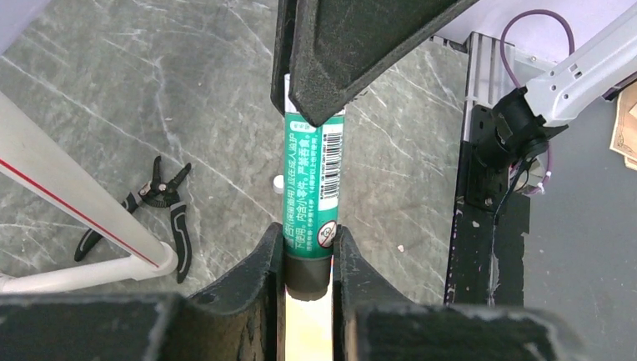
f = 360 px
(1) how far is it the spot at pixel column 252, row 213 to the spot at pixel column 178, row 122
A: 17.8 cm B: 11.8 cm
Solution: A
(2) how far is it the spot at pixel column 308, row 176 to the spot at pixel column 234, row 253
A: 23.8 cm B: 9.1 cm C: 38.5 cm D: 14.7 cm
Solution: C
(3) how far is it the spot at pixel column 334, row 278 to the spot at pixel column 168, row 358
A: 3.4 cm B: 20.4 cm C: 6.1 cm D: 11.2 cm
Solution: C
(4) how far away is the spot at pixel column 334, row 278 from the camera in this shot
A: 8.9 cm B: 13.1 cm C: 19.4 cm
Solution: A
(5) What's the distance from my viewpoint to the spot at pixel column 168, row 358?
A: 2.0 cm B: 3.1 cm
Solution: B
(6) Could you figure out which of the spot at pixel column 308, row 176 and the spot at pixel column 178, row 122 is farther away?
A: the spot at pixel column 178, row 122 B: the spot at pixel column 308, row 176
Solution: A
